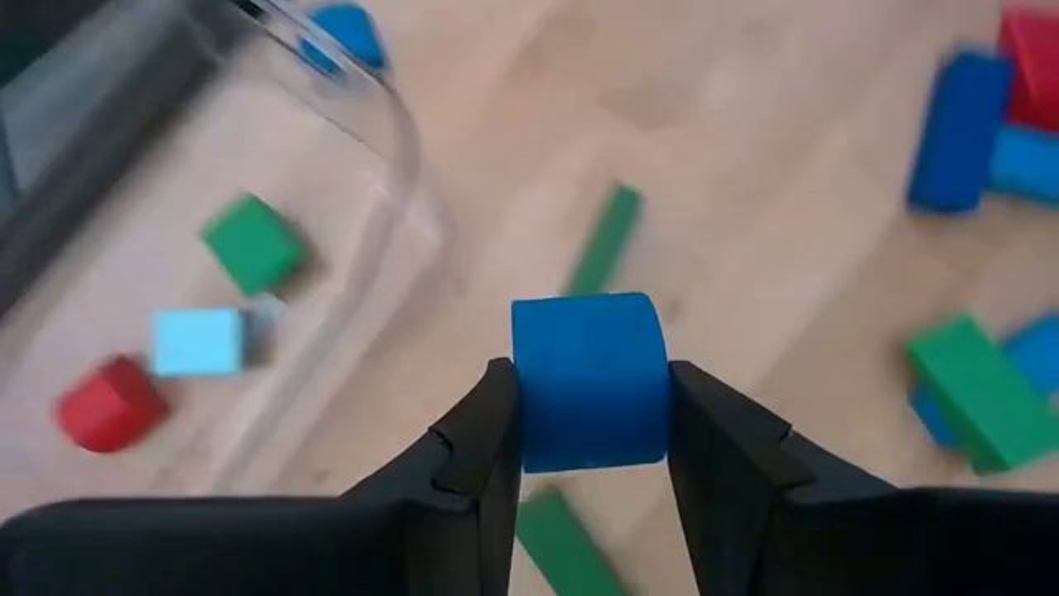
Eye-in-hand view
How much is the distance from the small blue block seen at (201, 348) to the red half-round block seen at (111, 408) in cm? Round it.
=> Roughly 5 centimeters.
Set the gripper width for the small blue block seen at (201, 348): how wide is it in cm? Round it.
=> Around 4 centimeters across.
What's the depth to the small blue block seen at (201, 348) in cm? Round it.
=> 24 centimeters or so.
